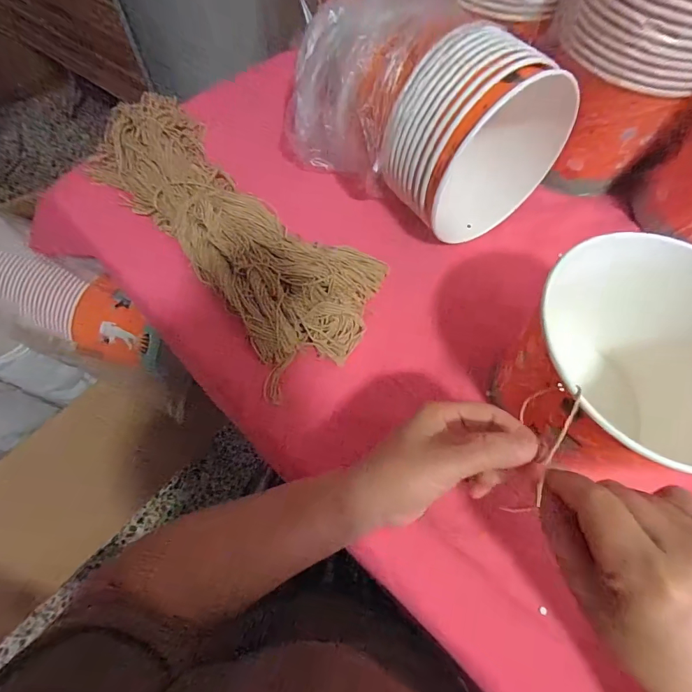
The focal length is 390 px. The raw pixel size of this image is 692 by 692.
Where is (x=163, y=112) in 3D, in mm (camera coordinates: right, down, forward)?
(-216, -278, 464)

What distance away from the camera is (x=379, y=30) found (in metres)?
0.37

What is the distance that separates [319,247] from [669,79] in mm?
372

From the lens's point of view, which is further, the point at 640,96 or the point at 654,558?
the point at 640,96

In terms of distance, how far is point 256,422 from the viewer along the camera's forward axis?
347 millimetres

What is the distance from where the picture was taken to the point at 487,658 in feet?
0.93

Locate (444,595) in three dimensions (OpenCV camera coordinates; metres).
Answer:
(0.076, 0.194, 0.304)

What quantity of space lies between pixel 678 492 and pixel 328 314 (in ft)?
0.88

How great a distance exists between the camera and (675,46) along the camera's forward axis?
14.11 inches

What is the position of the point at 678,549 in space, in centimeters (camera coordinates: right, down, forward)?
(14.5, 8.9, 17.1)

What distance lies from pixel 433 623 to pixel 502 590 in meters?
0.06

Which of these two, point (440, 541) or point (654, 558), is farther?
point (440, 541)

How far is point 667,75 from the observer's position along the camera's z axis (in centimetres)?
37.3

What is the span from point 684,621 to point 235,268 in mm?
382

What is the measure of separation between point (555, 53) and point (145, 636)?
62.0 centimetres

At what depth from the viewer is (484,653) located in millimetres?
285

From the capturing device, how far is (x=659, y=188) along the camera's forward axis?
428mm

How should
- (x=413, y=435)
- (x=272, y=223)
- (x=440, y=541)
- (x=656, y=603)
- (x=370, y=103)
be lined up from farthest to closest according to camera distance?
(x=272, y=223), (x=370, y=103), (x=440, y=541), (x=413, y=435), (x=656, y=603)

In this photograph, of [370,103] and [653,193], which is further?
[653,193]

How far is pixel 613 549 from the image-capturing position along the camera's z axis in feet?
0.59

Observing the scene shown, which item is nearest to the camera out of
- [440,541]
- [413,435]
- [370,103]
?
[413,435]

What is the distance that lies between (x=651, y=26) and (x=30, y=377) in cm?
105.8

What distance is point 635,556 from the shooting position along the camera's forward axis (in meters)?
0.17
